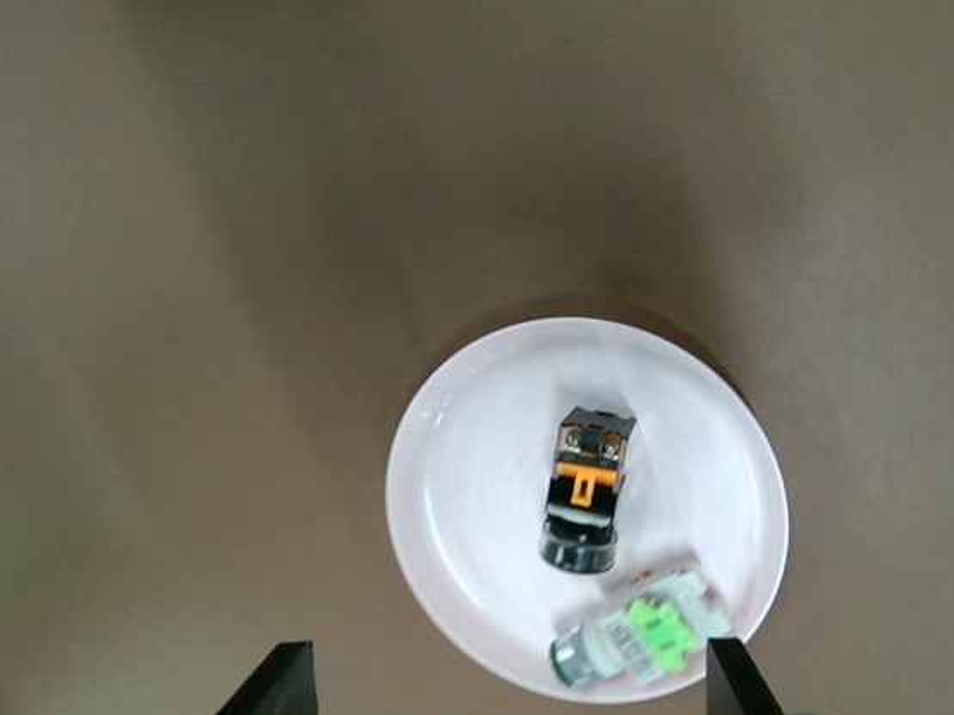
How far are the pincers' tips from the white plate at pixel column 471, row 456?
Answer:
0.159 meters
